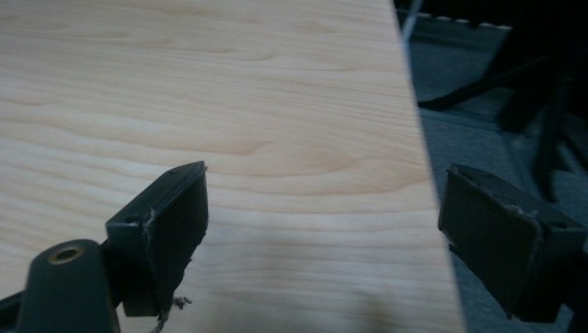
What's the distance from my viewpoint to the surface at (470, 305)? Roughly is fine.
28 inches.

Camera-to-surface at (397, 294) range? Roughly is fine.
5 inches.

Estimate depth: the surface at (67, 135). Roughly is fine.
6 inches.

Can you tell me whether the surface at (286, 210) or the surface at (509, 283) is closer to the camera?
The surface at (509, 283).

What depth would a depth sensor at the camera report for the surface at (158, 199)? Roughly is fine.
3 inches.

